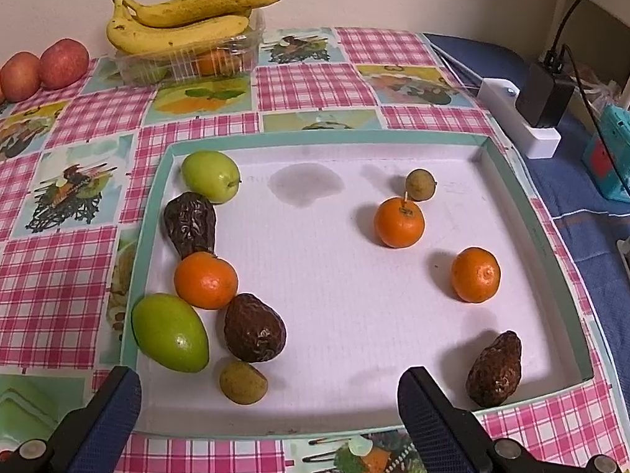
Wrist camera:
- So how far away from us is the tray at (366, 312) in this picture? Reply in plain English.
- The tray at (366, 312) sits 0.238 m from the camera.
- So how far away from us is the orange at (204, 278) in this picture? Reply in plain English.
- The orange at (204, 278) sits 0.223 m from the camera.
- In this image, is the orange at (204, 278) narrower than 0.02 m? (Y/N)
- N
